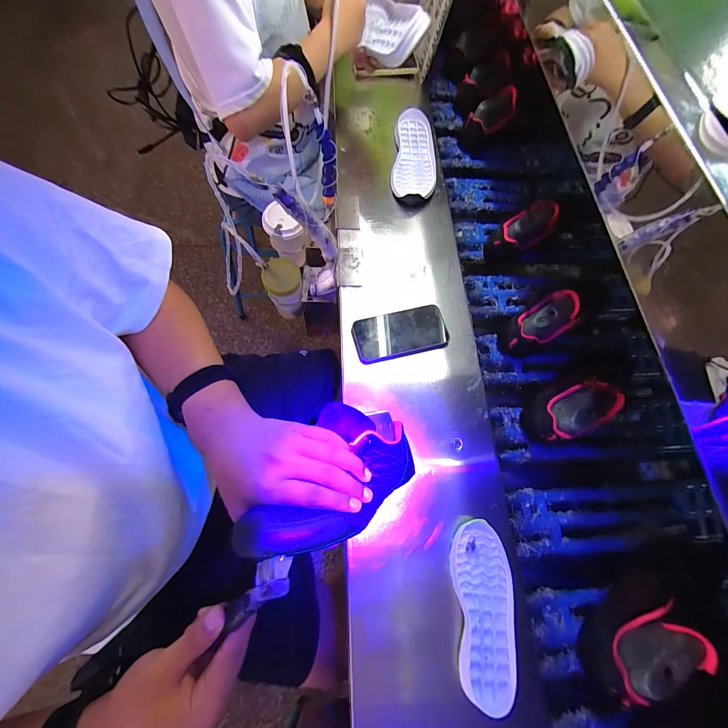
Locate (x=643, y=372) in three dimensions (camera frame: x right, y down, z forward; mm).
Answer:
(561, 16, 623)

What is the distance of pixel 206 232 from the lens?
5.173ft

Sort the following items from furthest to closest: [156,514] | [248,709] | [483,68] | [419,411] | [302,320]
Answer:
1. [302,320]
2. [248,709]
3. [483,68]
4. [419,411]
5. [156,514]

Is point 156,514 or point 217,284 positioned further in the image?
point 217,284

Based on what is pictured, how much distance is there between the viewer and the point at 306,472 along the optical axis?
0.922 feet

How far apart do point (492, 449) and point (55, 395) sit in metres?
0.535

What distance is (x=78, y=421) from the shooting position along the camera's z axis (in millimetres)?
241

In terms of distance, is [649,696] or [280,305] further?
[280,305]

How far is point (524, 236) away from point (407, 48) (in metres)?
0.386

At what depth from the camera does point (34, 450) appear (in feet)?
0.709

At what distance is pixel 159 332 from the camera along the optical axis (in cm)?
36.8

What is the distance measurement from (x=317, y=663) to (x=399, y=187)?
93.9 centimetres

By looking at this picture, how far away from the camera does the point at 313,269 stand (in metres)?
0.654

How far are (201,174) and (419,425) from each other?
6.403 ft

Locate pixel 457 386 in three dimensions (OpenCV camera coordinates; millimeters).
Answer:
(160, 39, 530)

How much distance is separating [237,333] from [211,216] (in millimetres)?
786

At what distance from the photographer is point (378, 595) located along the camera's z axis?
2.356 ft

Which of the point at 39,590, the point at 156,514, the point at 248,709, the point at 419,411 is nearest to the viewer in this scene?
the point at 39,590

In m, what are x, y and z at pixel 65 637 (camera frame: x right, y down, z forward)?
(-0.251, 0.230, 0.261)

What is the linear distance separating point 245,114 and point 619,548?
936mm

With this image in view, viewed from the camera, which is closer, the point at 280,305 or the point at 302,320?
the point at 280,305

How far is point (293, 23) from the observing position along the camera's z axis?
1.986 feet

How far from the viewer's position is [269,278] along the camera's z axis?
2.035 feet
